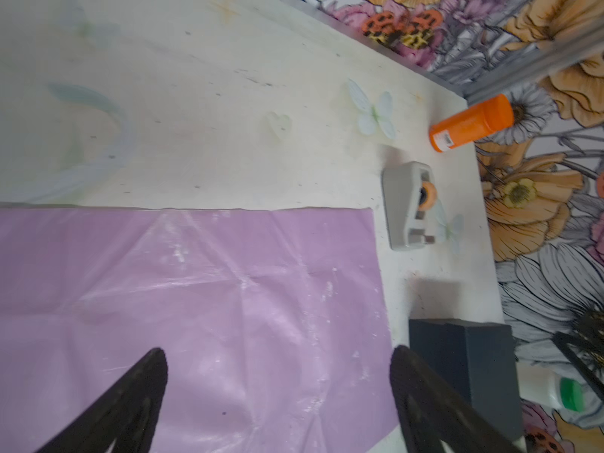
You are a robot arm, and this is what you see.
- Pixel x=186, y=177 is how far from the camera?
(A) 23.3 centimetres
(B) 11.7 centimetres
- A
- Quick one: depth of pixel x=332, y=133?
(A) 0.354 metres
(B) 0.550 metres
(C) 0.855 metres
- A
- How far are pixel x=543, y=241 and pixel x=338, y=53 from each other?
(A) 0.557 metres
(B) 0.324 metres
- A
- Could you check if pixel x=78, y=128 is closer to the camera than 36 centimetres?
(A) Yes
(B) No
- A
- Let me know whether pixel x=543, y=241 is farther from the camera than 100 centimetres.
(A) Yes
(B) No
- B
